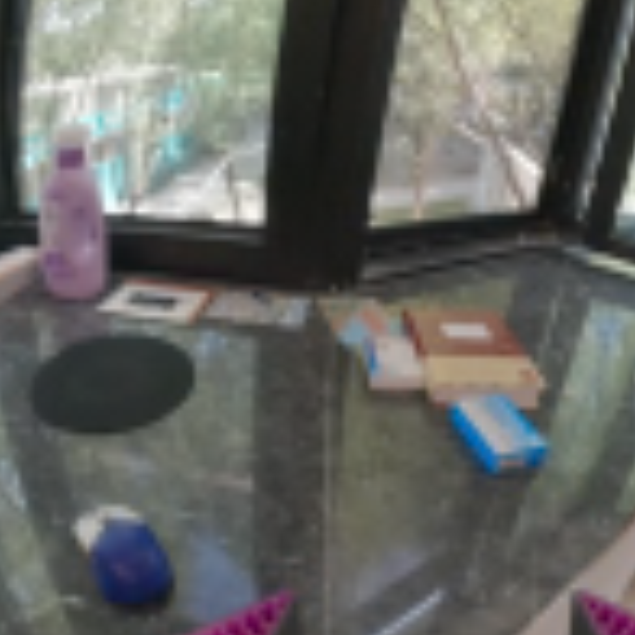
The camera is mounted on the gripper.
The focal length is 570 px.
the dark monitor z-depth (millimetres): dark monitor not found
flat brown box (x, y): (443,340)
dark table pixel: (327,515)
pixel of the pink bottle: (80,223)
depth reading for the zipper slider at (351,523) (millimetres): no zipper slider visible
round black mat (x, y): (119,379)
